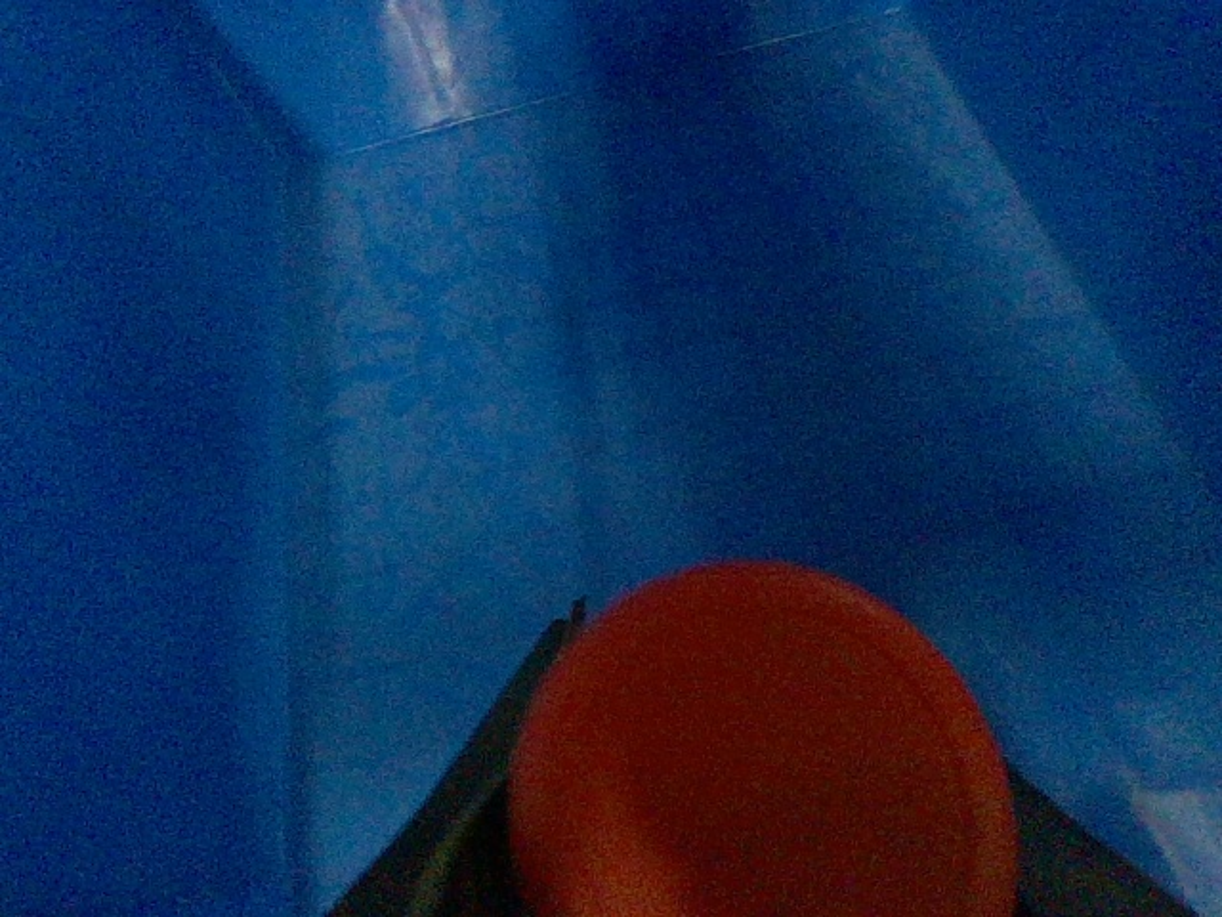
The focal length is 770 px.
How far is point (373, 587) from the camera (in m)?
0.280
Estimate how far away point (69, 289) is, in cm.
21.5
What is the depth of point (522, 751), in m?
0.064
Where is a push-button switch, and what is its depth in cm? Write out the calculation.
Location: (764, 755)
Endpoints: (520, 739), (993, 739)
Size in the image = 993 - 520 = 473 px
True size ~ 3.9 cm
Depth = focal length * true size / size in the image = 770 * 3.9 / 473 = 6.3 cm
